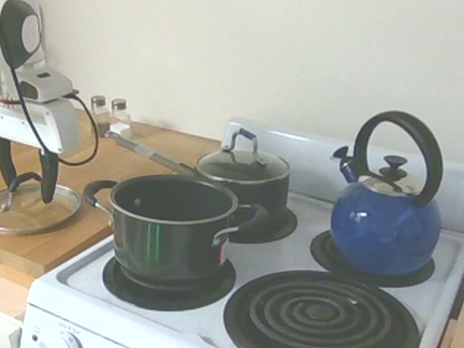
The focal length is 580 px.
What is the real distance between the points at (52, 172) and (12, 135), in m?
0.08
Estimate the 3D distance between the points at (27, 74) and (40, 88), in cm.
3.8
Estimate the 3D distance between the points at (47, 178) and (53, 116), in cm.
11.5
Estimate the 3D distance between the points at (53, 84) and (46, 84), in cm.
1.1
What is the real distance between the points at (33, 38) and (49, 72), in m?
0.09
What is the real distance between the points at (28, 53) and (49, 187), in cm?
23.1
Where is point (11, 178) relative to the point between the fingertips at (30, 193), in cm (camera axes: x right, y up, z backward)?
-3.4, 2.5, -0.8
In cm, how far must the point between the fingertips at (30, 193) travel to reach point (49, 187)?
5.9
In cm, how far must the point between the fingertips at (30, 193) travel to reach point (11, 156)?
6.7
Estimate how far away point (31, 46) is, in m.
0.76
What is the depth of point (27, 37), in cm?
73.9
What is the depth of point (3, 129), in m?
0.90
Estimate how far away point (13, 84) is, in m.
0.82
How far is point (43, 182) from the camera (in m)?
0.91
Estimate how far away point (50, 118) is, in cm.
82.2
